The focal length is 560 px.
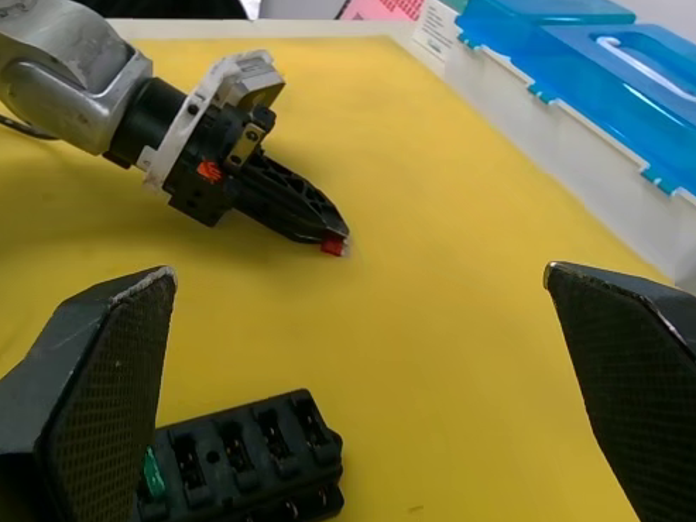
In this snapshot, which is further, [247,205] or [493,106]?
[493,106]

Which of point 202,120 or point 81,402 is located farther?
point 202,120

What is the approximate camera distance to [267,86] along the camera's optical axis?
0.32 m

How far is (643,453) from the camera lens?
0.259ft

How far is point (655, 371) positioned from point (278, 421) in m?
0.16

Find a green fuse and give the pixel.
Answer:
(151, 473)

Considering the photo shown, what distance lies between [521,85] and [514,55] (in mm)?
31

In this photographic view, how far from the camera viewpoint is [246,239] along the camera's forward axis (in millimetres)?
323

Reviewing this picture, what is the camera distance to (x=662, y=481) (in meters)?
0.07

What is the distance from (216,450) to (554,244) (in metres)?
0.29

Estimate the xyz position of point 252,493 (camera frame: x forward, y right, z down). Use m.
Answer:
(0.189, -0.033, 0.079)

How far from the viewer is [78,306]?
7.4 cm

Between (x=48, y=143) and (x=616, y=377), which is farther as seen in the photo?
(x=48, y=143)

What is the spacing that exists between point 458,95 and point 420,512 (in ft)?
1.38

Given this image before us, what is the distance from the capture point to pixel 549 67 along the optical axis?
49.2 cm

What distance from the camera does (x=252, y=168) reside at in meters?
0.30

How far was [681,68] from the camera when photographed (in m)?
0.52

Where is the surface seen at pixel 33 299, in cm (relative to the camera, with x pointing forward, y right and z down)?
(25.5, -15.1, 1.9)
